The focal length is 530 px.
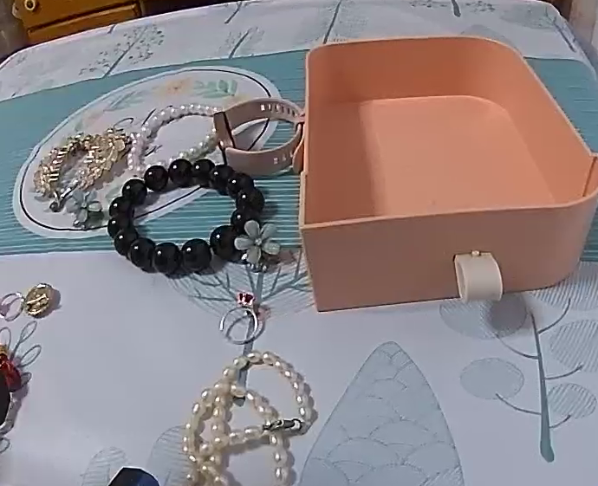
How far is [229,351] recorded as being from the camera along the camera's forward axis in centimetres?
22.2

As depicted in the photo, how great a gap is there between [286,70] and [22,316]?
26.3 centimetres

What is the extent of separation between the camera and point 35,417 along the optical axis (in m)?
0.214

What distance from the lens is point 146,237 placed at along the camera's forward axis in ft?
0.935

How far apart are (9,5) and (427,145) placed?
4.336ft

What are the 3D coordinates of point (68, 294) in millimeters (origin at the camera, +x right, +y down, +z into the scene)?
(-125, 23, 266)

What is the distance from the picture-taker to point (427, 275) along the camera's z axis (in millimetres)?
213

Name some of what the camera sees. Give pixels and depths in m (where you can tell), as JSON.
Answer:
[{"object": "empty pink drawer box", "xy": [446, 170], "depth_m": 0.284}, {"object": "pearl necklace", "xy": [238, 464]}]

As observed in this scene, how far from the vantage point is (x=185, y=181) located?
31.0 cm

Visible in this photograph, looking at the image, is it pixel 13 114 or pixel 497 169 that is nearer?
pixel 497 169

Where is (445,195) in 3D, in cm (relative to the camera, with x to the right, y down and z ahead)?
(7.5, -2.6, 26.9)

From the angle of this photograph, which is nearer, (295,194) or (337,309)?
(337,309)

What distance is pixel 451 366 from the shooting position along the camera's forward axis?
198mm

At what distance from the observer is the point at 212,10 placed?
0.553 metres

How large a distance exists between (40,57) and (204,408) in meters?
0.562

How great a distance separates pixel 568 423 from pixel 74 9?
4.098 ft

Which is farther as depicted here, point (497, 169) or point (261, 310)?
point (497, 169)

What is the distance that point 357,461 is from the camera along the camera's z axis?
0.177 metres
